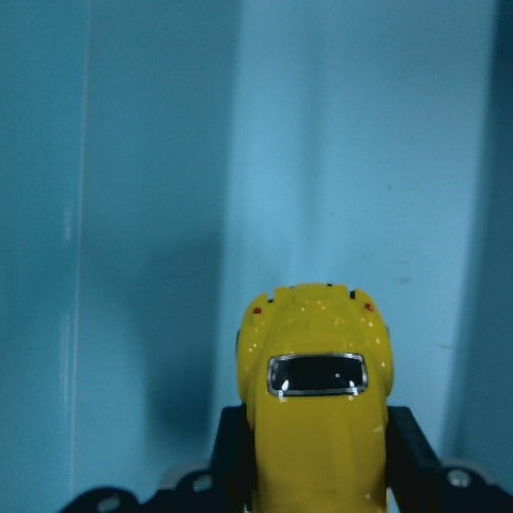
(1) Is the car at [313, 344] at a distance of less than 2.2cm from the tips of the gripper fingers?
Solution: no
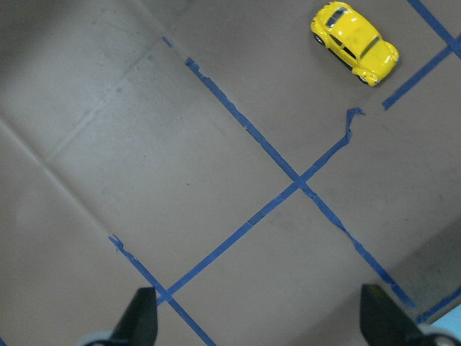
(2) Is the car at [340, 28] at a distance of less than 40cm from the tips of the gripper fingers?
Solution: yes
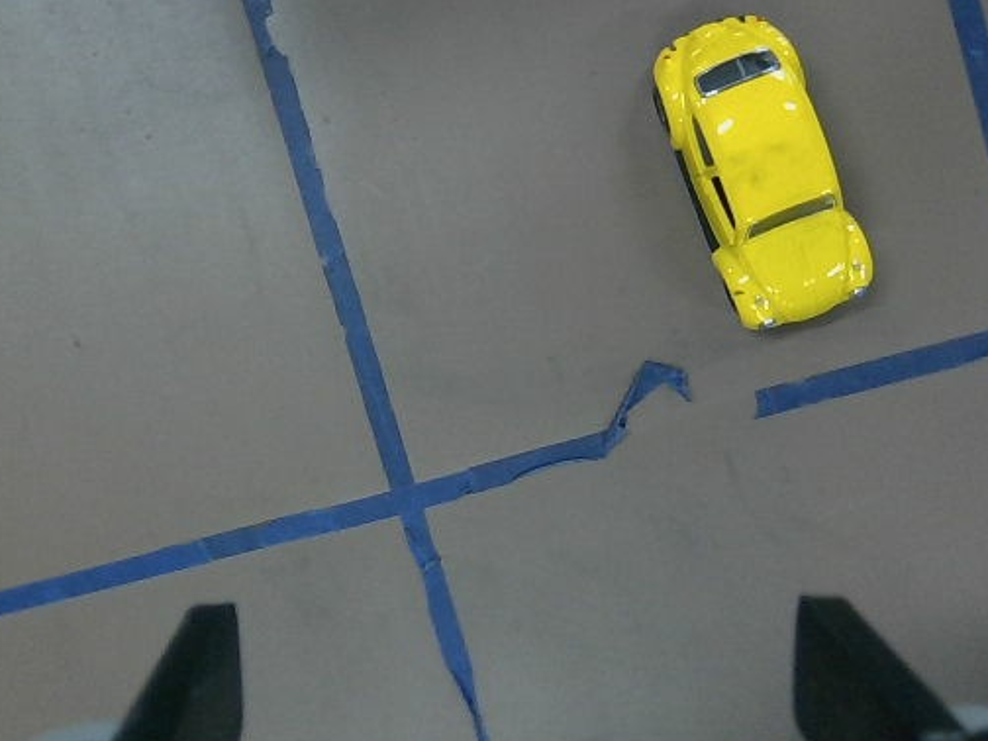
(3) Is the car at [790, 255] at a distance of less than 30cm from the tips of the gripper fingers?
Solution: yes
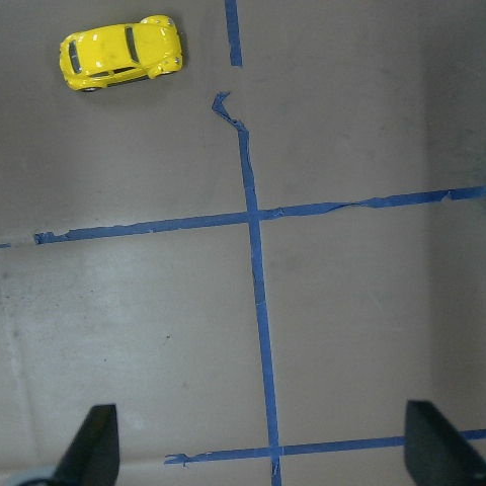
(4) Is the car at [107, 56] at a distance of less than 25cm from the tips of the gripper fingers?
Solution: no
